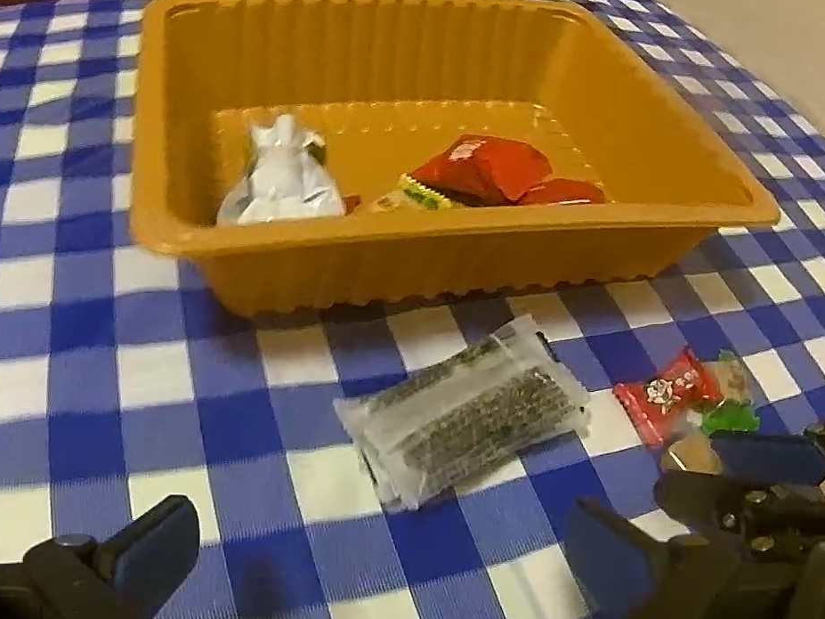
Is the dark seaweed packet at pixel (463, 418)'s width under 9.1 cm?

Yes.

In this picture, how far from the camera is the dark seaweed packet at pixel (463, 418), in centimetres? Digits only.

22.3

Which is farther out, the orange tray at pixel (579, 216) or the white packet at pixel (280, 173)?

white packet

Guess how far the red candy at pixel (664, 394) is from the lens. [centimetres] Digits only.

25.1

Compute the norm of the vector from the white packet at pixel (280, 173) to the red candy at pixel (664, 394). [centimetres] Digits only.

18.3

